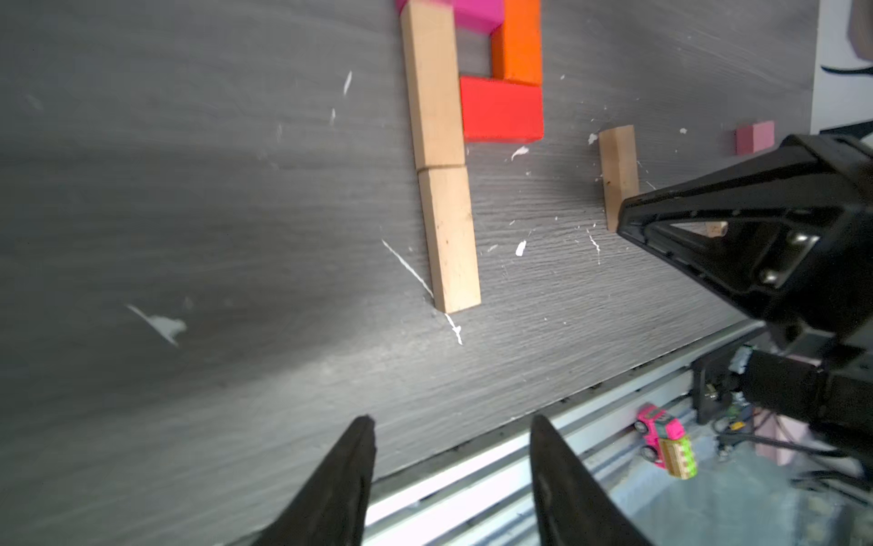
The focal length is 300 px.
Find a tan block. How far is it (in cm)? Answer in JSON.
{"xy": [444, 184], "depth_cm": 16.6}
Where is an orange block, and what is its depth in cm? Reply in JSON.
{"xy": [516, 40], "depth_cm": 18.0}
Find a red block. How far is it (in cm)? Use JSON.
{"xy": [501, 107], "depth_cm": 17.9}
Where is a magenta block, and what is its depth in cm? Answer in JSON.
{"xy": [756, 137], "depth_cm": 34.8}
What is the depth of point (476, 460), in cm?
20.3
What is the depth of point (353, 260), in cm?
15.8
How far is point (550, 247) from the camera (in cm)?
22.4
